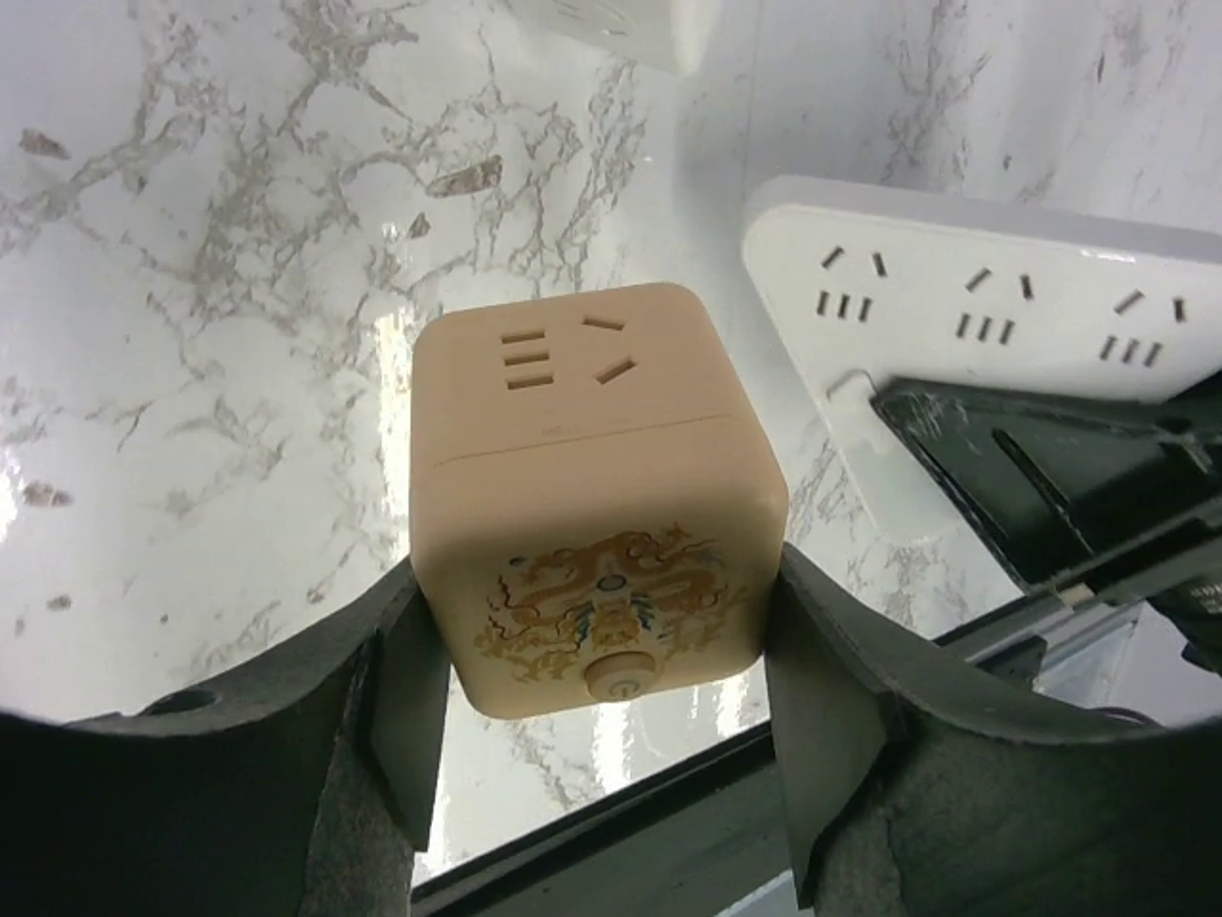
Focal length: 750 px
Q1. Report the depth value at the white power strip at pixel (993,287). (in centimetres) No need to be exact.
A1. About 21 cm.

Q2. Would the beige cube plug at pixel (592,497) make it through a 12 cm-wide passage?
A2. Yep.

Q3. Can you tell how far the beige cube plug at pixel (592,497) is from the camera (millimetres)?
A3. About 103 mm.

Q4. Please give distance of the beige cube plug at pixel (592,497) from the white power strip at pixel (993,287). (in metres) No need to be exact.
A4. About 0.16 m.

